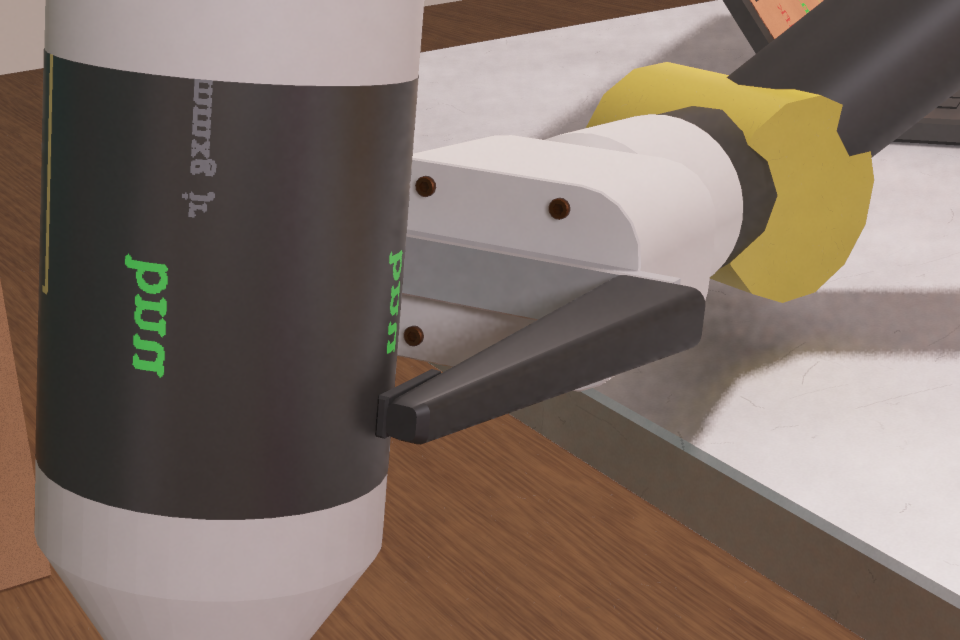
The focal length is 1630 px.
How much farther the surface at (401, 614) is than the surface at (527, 258) from the camera: 136.6 cm.
Between the surface at (431, 302) and the surface at (622, 448), the nearer to the camera turns out to be the surface at (431, 302).
The depth gap between the surface at (153, 404) and the farther surface at (454, 167) is 12.8 cm.
